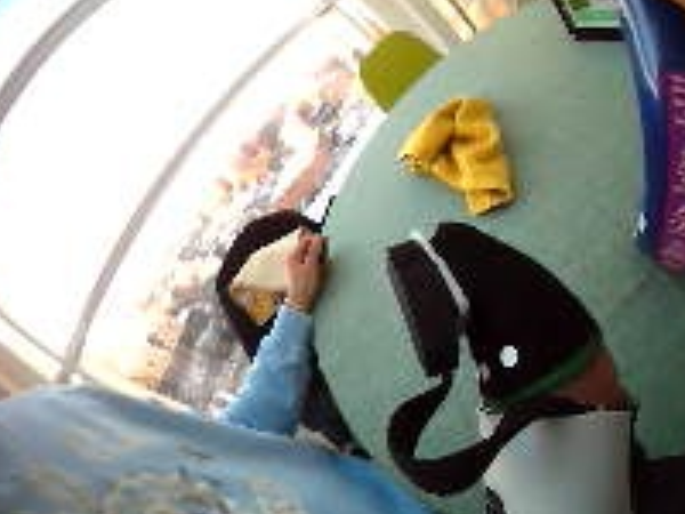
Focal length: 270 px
Tell me if the point at [354, 258] is farther away than the point at [450, 193]. Write 1 for yes and 0 for no. 1
Relative to the point at [464, 388], how far back does the point at [296, 275] sit? In cm, please. Number only. 24.6
Pick the nearer of the point at [364, 275] and the point at [501, 227]. point at [501, 227]
How far apart, point to point, are the point at [464, 388] and the point at [296, 275]? In cm, please. Number only. 32.1
Estimate the real-world distance between the point at [364, 275] and the point at [354, 258]. In cm, please. Number only. 5.3
